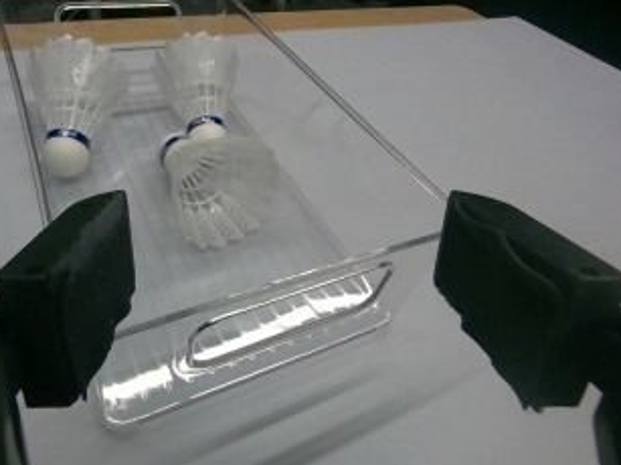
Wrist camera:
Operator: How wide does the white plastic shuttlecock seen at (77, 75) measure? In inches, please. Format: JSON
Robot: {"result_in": 2.0}
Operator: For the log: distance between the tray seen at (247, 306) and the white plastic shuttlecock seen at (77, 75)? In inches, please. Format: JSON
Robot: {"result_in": 7.9}
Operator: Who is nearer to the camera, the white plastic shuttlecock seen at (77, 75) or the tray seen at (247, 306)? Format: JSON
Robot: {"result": "tray"}
